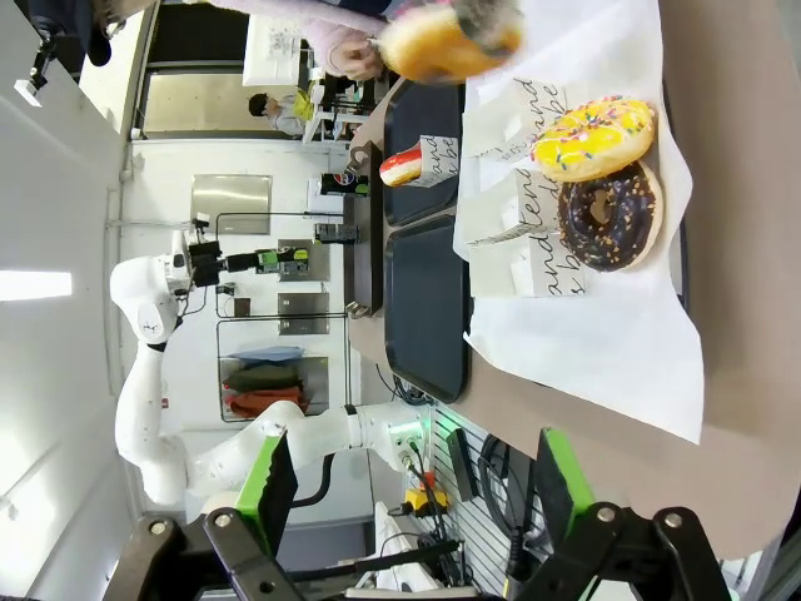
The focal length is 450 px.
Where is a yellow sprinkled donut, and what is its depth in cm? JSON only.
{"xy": [605, 134], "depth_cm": 24.2}
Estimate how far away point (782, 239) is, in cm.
19.1
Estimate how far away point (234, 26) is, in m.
3.342
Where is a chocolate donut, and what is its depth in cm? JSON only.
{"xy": [610, 234], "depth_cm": 28.3}
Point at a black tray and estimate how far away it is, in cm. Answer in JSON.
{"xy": [427, 297], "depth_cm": 69.1}
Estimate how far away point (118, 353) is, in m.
3.148
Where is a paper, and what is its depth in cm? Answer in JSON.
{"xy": [618, 344], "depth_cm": 31.1}
